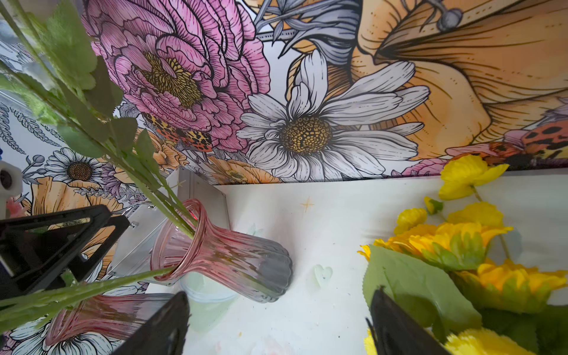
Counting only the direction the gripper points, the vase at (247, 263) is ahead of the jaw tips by 15.8cm.
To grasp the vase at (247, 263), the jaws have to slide left.
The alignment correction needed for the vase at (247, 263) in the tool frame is 4.9cm to the left and 14.5cm down.
